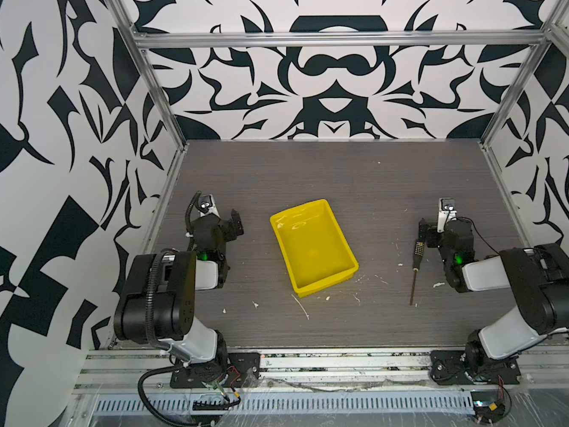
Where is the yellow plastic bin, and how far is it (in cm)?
(316, 253), 95.5 cm
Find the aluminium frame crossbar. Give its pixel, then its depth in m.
(134, 39), 0.935 m
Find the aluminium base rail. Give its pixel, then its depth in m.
(93, 370), 0.767 m
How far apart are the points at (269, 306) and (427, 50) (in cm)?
88.3
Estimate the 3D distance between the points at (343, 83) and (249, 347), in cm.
83.6
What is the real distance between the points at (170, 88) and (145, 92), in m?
0.08
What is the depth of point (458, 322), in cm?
82.6
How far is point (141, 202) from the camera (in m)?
1.02
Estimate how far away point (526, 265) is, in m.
0.51
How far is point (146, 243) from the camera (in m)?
1.02
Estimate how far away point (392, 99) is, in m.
1.14
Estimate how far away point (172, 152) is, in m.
1.27
